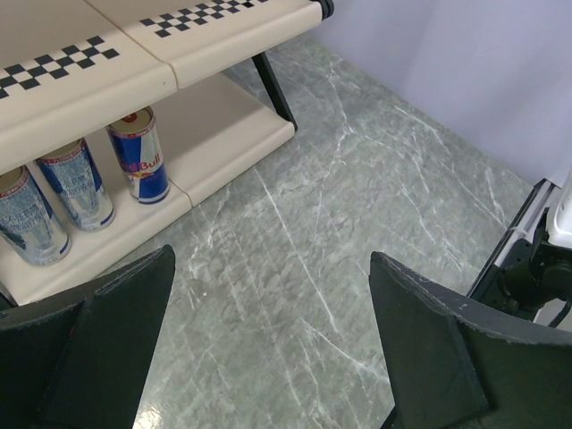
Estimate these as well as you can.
The checkered strip at (x=29, y=75) lies roughly 286 millimetres from the fingertips.
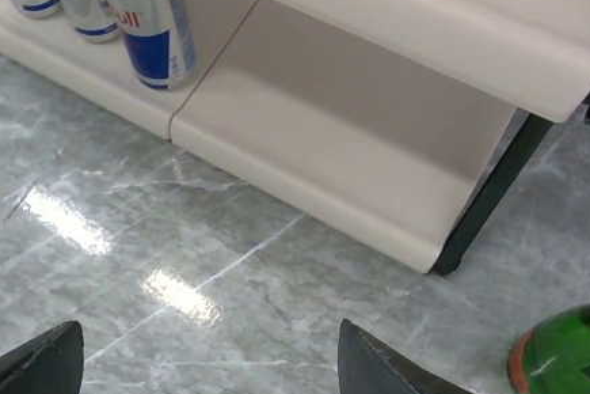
The cream board at (x=518, y=22) lies roughly 164 millimetres from the fingertips.
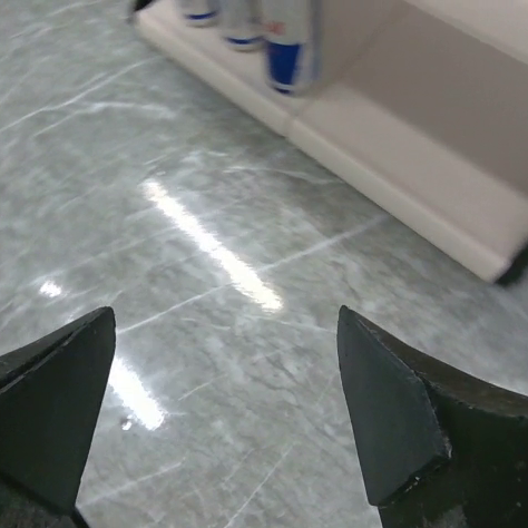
The cream board at (x=459, y=138) lies roughly 345 millimetres from the fingertips.
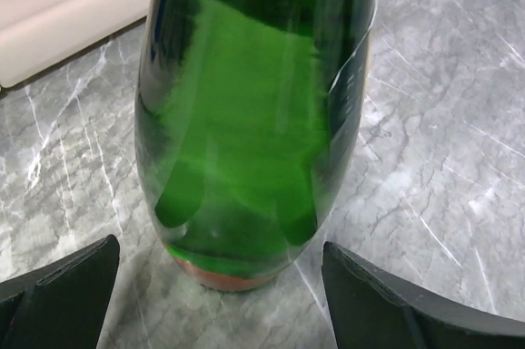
The bottle lies roughly 85 millimetres from the fingertips.
